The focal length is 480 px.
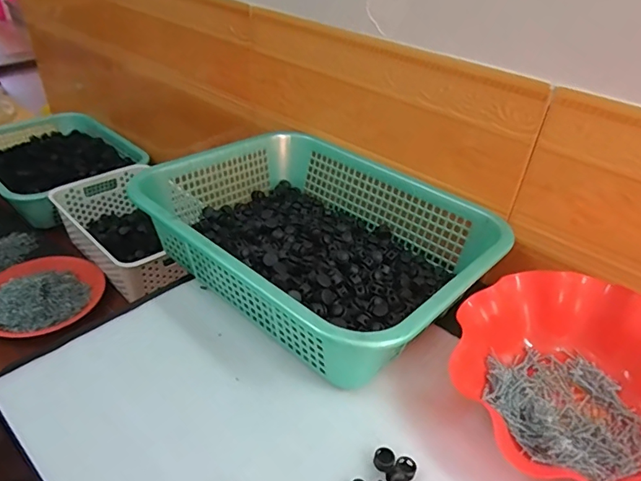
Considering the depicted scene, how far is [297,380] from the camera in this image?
463mm

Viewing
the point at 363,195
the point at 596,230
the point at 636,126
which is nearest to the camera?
the point at 636,126

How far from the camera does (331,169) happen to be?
2.347ft

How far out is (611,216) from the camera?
1.621 ft

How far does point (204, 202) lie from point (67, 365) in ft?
0.895

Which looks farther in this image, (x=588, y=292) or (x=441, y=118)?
(x=441, y=118)

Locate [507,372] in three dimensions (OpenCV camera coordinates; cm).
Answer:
(18.1, 12.7, 46.1)

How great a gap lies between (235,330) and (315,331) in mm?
132

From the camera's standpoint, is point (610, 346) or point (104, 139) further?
point (104, 139)

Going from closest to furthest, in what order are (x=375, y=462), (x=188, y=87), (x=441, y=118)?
(x=375, y=462)
(x=441, y=118)
(x=188, y=87)

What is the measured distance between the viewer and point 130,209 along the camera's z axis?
1.043 meters

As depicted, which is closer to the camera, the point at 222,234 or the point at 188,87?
the point at 222,234

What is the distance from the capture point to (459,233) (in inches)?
23.38

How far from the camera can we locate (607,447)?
0.412 m

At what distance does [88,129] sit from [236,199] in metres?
0.734

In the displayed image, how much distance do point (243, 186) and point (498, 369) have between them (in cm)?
42.4

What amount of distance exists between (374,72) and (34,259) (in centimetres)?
71.0

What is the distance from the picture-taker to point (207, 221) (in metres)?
0.641

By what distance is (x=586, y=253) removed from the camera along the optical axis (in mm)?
531

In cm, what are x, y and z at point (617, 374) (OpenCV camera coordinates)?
(29.0, 13.0, 46.5)

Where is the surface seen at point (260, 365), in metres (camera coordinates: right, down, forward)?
(-0.060, 0.125, 0.475)

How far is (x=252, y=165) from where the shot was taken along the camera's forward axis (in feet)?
2.300

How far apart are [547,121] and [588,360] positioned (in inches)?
9.80
